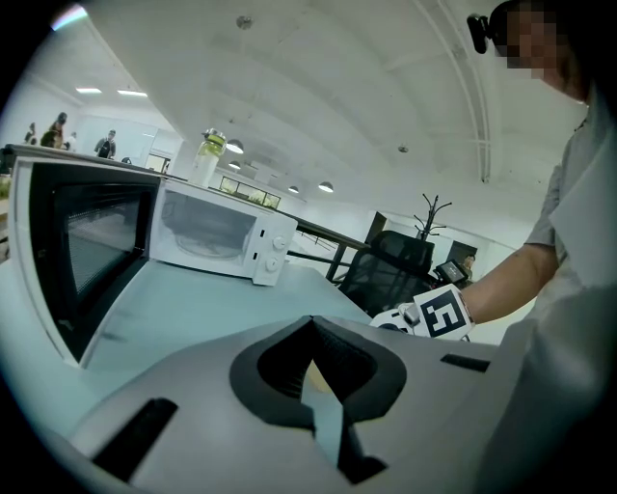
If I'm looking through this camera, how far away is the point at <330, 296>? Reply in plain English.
The distance between the lens and the point at <330, 296> is 0.62 meters.
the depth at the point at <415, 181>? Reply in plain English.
The depth at the point at <415, 181> is 3.70 meters.
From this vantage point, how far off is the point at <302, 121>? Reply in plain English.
The point at <302, 121> lies at roughly 3.04 meters from the camera.
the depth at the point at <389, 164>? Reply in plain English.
The depth of the point at <389, 164> is 3.62 meters.
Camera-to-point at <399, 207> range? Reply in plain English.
The depth of the point at <399, 207> is 4.06 meters.
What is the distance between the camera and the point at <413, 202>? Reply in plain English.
Judging by eye, the point at <413, 202> is 3.76 meters from the camera.
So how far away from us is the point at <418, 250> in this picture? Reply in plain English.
The point at <418, 250> has a depth from the camera of 0.61 meters.
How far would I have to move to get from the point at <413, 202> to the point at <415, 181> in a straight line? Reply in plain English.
Between the point at <413, 202> and the point at <415, 181>, the distance is 0.67 meters.
